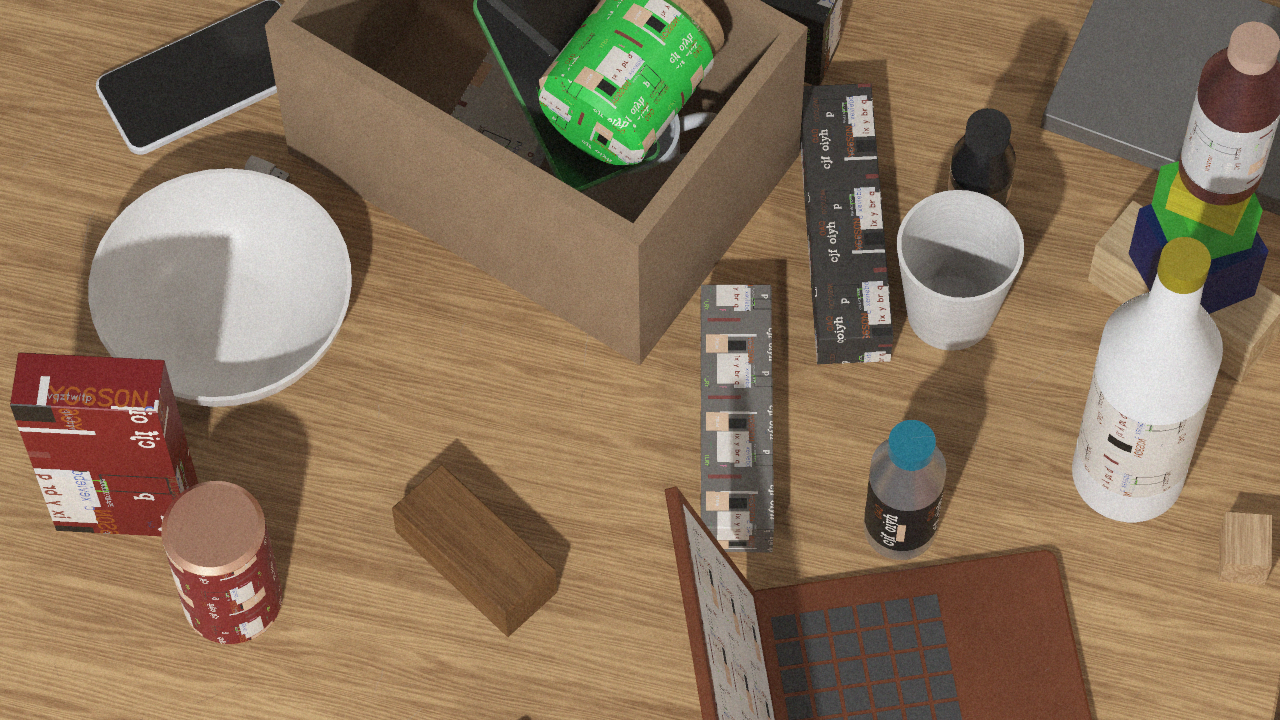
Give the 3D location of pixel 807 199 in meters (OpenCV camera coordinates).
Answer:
(0.116, -0.111, 2.493)

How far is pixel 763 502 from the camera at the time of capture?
2.378m

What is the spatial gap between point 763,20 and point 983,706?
475 mm

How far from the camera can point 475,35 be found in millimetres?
2587

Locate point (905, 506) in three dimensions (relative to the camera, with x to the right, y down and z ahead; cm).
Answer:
(17.1, 9.5, 232.6)

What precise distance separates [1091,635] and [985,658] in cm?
7.6

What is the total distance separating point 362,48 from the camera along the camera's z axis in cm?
253.0

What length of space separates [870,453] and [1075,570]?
0.523ft

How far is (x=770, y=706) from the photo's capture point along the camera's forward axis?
7.639ft

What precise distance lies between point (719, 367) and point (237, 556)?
36.2cm

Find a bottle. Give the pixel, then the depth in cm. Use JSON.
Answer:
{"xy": [904, 492], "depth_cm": 231.5}

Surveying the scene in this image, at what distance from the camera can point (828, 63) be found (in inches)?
101.16

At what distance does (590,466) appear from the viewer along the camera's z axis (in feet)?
7.991

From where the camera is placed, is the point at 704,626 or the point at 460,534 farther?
the point at 460,534

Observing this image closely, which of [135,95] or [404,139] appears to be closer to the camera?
[404,139]

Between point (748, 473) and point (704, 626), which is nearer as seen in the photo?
point (704, 626)

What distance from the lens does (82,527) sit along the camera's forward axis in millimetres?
2408

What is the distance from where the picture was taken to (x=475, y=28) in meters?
2.589
